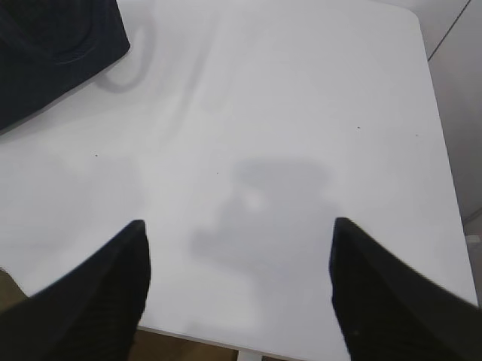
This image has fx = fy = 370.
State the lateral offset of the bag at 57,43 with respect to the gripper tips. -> left by 16.3 cm
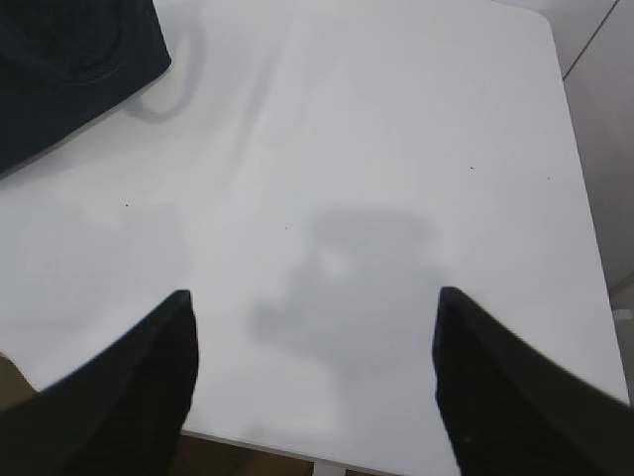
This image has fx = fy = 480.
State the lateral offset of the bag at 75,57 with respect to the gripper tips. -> left by 16.3 cm
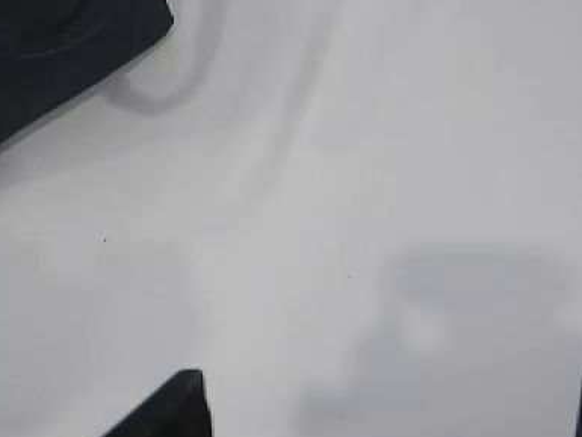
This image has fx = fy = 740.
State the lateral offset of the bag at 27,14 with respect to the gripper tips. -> left by 16.3 cm
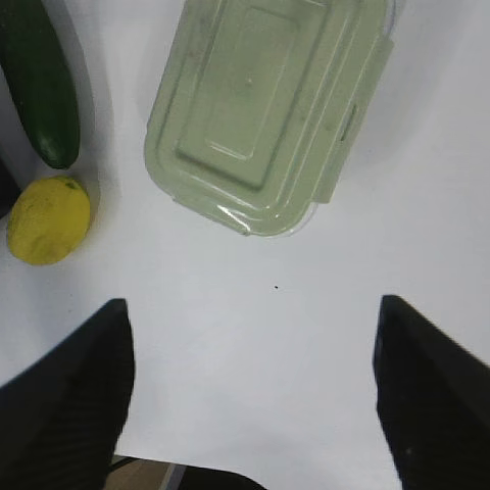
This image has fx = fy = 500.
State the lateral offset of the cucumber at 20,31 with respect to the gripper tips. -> left by 14.2 cm
